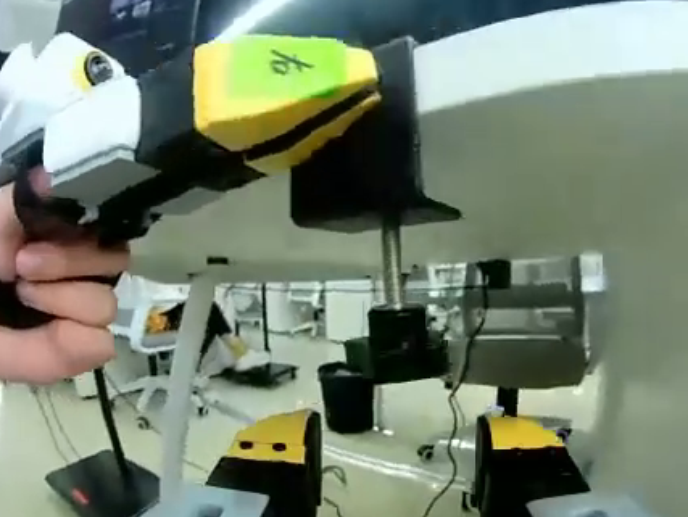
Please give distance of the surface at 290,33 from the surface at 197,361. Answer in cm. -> 319.9 centimeters.
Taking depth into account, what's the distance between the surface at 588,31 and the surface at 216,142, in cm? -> 10.1 centimeters.
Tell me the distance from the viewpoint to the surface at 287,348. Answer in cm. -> 319.7 centimeters.
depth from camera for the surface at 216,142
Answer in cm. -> 8.1 centimeters.
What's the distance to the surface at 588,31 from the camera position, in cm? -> 5.5 centimeters.
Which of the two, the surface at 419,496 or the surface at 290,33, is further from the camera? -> The surface at 290,33.
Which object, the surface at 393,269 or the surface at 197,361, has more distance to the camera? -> The surface at 197,361.
